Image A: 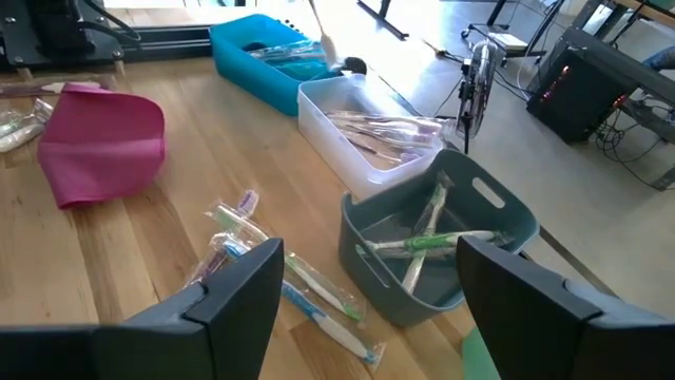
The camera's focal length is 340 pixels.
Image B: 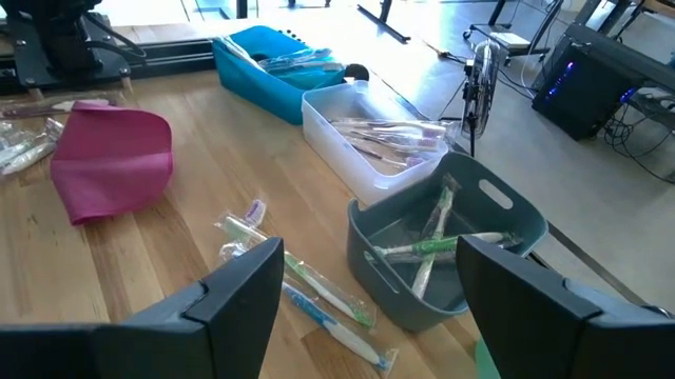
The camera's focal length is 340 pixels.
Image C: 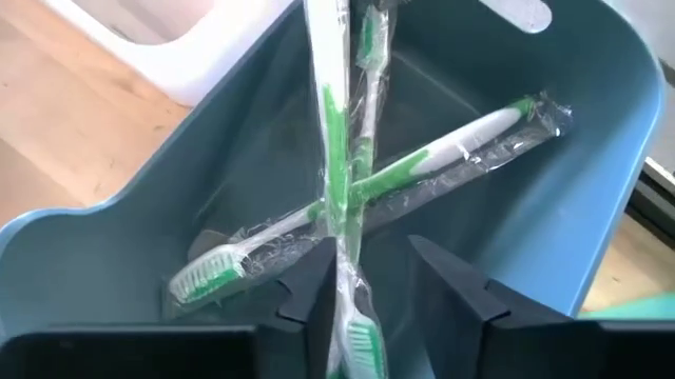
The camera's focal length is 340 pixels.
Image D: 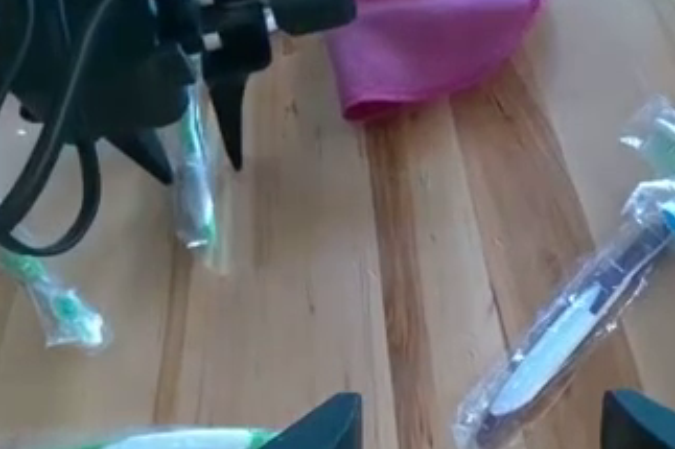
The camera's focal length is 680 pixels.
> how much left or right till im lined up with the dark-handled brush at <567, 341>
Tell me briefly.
3.8 cm to the right or so.
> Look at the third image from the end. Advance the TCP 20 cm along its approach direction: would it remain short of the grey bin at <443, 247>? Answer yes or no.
Yes.
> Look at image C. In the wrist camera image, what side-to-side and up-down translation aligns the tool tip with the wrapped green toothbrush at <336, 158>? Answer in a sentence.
Slide 1.4 cm to the left and 2.0 cm up.
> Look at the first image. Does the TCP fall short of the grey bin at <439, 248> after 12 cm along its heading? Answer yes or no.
Yes.
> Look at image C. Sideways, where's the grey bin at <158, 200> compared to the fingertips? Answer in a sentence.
That's 8.2 cm to the left.
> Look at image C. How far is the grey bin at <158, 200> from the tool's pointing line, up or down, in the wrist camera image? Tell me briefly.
Just 0.6 cm up.
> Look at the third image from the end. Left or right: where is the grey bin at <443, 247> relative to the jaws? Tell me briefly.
Right, no doubt.
